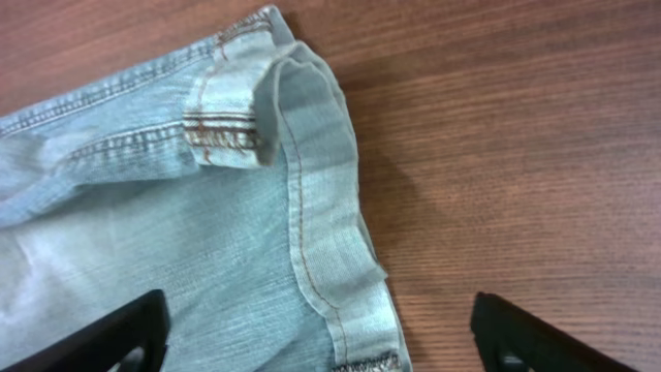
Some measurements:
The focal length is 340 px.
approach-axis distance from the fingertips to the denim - 0.088 m
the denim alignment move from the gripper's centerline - 0.077 m to the left; 0.007 m up
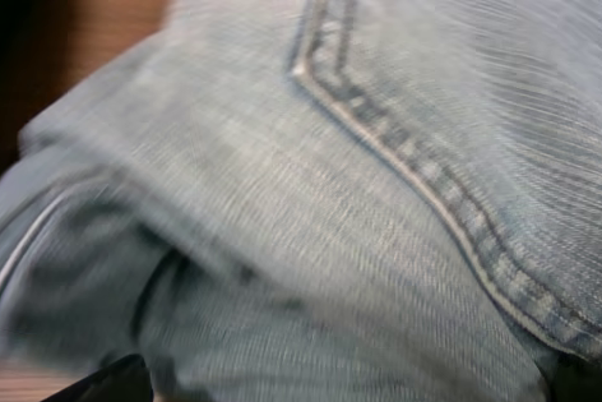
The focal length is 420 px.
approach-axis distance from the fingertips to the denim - 0.035 m
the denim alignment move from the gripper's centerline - 0.036 m to the right; 0.013 m up
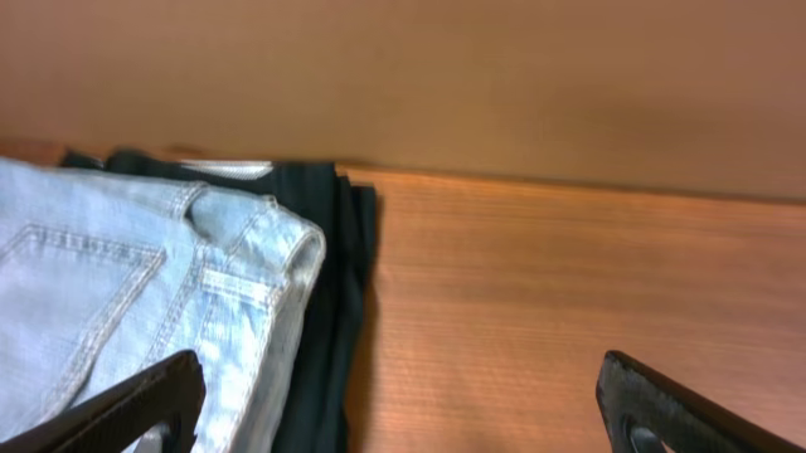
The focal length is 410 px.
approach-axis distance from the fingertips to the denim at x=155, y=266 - 0.143 m
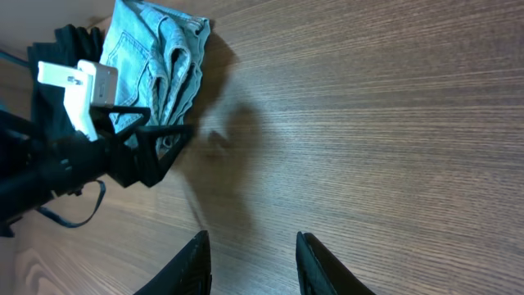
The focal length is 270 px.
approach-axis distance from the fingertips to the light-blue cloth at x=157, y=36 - 0.324 m
